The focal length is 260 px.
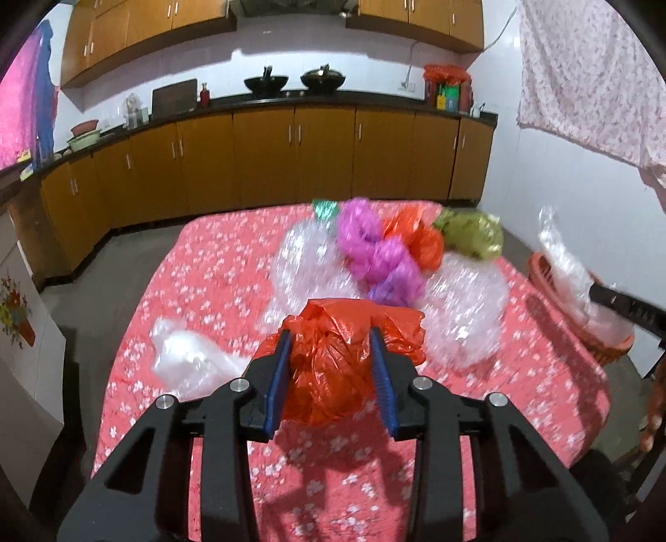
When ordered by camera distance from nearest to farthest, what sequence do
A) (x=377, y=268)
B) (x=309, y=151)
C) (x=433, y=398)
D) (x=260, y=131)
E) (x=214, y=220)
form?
(x=433, y=398)
(x=377, y=268)
(x=214, y=220)
(x=260, y=131)
(x=309, y=151)

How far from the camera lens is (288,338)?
10.5 centimetres

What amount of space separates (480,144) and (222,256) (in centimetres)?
202.1

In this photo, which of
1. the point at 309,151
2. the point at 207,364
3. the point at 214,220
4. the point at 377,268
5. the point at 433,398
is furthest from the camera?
the point at 309,151

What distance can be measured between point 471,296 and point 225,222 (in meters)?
0.413

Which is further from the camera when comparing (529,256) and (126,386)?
(529,256)

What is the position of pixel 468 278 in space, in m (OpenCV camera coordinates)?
(0.155, 0.008, 0.266)

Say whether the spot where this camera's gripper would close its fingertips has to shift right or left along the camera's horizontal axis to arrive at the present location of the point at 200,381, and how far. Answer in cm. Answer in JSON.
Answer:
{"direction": "left", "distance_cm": 9.1}

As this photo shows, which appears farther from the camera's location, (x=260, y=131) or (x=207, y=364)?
(x=260, y=131)

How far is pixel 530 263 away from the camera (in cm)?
35.2

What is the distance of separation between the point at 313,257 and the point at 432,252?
13.3cm

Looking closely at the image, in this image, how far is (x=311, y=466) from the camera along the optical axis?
0.448 feet

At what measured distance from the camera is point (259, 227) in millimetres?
420

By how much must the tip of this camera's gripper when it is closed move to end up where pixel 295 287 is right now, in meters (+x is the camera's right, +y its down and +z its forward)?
(-0.033, -0.020, 0.094)

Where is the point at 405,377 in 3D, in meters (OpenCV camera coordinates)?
(0.024, 0.036, 0.079)

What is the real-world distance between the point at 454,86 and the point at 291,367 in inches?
92.52

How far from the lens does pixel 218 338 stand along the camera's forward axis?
8.93 inches

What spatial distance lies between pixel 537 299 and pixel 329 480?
338 millimetres

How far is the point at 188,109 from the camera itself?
1469mm

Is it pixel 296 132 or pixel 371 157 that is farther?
pixel 371 157

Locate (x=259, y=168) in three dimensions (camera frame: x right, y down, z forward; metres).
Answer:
(-0.460, -0.636, 1.462)

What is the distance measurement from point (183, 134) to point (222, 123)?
0.859 ft

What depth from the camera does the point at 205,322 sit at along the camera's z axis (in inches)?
9.58

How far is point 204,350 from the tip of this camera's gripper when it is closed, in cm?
10.4

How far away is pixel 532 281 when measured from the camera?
0.320 metres

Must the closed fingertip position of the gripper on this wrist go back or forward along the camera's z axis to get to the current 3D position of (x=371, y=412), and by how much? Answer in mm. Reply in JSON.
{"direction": "forward", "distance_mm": 41}

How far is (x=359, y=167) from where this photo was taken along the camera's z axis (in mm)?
1581
